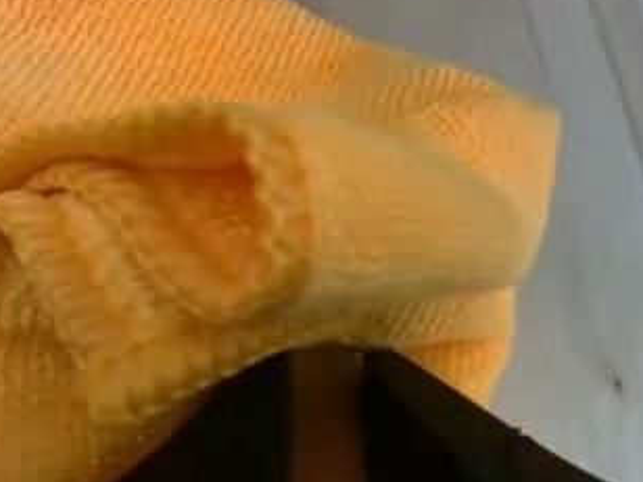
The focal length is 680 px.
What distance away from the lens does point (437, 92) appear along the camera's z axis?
0.12 metres

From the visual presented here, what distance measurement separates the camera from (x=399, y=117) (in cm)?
11.7

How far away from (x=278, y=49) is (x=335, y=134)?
0.182 feet

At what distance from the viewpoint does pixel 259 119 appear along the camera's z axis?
86mm

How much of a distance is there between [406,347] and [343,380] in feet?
0.04

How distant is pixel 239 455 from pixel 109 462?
2.8 centimetres

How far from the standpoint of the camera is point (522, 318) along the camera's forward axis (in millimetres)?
145

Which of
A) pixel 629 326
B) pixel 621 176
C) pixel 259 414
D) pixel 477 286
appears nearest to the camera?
pixel 259 414

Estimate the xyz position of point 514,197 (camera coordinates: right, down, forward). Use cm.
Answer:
(3.2, -0.7, 11.7)

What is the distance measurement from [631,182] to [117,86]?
5.29 inches

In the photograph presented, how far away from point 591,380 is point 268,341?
0.282 ft

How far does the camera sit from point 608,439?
138 mm

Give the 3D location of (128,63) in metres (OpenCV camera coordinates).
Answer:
(-0.037, -0.033, 0.126)

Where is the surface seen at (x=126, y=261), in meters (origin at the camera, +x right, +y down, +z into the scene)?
(-0.026, 0.003, 0.087)

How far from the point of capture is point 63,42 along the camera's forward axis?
123 millimetres

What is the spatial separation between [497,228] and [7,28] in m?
0.09

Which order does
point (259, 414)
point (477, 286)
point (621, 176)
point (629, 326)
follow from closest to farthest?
point (259, 414)
point (477, 286)
point (629, 326)
point (621, 176)

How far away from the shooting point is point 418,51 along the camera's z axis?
0.18 m

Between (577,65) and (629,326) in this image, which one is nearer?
(629,326)

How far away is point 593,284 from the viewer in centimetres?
15.9

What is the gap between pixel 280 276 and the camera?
0.08 metres

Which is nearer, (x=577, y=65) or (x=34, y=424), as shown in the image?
(x=34, y=424)

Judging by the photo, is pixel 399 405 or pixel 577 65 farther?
pixel 577 65
